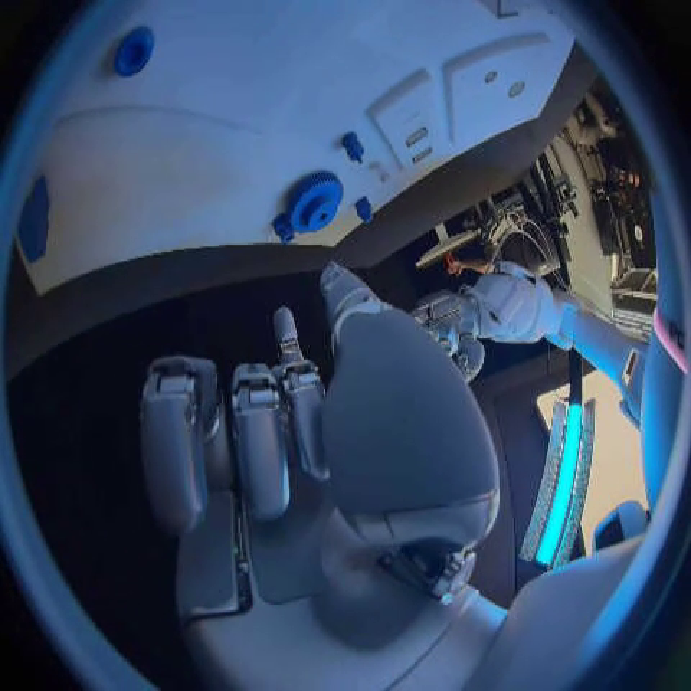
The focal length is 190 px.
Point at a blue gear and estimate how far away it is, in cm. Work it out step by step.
Pixel: (315, 200)
Edges: (315, 173), (315, 231)
Size in the image = 231 - 173 = 58 px
Physical size ≈ 4.9 cm
Depth = focal length × physical size / size in the image = 190 × 4.9 / 58 = 16.1 cm
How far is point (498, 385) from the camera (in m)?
1.949
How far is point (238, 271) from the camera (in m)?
0.258
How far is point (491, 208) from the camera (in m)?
0.896
